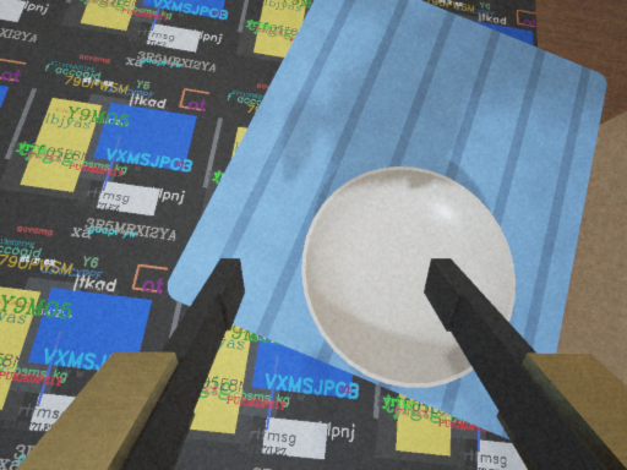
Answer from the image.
Of the spot at x=392, y=277 and the spot at x=300, y=61, the one farther from the camera is the spot at x=300, y=61.
Checking the spot at x=136, y=27 against the spot at x=86, y=274, the farther from the camera turns out to be the spot at x=136, y=27.
The camera depth at the bowl @ x=388, y=267 is 24.6 centimeters.
The camera depth at the spot at x=453, y=413 is 23.0 centimeters.
Seen from the camera, the spot at x=541, y=260 lies at a depth of 26.3 centimeters.
As far as I can tell, the spot at x=53, y=148 is 24.9 centimeters from the camera.
The 3D distance between the spot at x=453, y=413 and the bowl @ x=388, y=267 comes to 13.7 centimeters.
